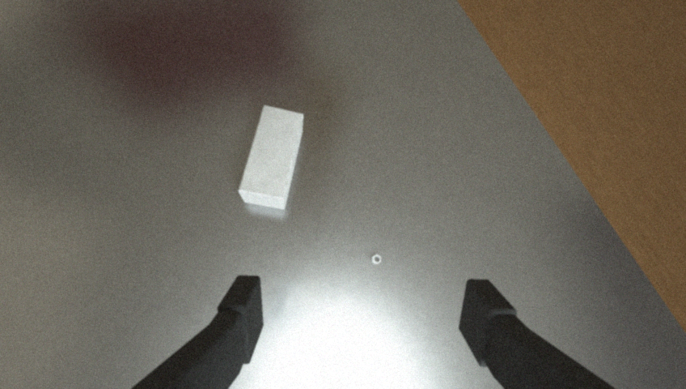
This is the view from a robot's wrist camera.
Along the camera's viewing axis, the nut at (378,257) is 314mm out.
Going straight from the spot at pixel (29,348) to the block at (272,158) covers 270mm.
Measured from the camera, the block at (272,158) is 289mm away.
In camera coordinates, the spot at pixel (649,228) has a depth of 1325mm.
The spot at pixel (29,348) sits 238mm from the camera.
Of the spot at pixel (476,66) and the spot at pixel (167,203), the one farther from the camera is the spot at pixel (476,66).
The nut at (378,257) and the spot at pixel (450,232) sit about 104mm from each other.
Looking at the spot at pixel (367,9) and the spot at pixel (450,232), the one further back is the spot at pixel (367,9).
